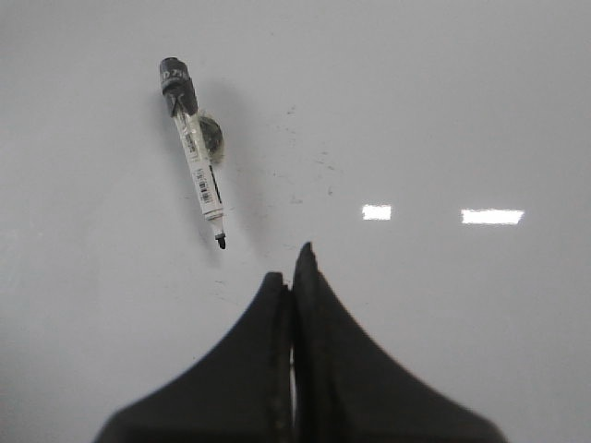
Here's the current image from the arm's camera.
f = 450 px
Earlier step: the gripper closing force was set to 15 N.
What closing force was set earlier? 15 N
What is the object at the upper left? A marker with a dark cap
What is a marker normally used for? Writing or drawing
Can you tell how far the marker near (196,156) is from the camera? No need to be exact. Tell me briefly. The marker near (196,156) has a depth from the camera of 12 inches.
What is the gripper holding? Nothing
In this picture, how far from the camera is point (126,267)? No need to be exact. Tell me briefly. The camera is separated from point (126,267) by 13 inches.
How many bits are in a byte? Eight
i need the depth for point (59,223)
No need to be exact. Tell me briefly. In this image, the depth of point (59,223) is roughly 13 inches.
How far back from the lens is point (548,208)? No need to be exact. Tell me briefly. Point (548,208) is at a depth of 12 inches.
